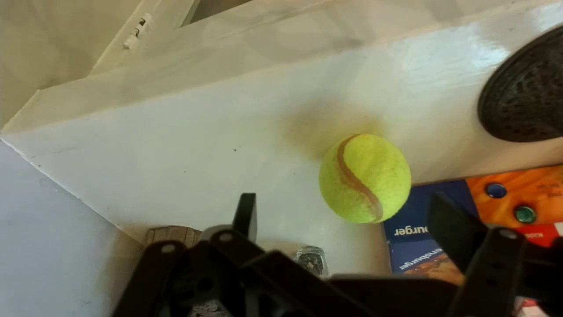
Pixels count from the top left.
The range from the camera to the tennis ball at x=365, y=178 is 19.9 centimetres.
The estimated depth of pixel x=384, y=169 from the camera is 19.8 centimetres.
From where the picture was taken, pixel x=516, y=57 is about 18.3 centimetres away.
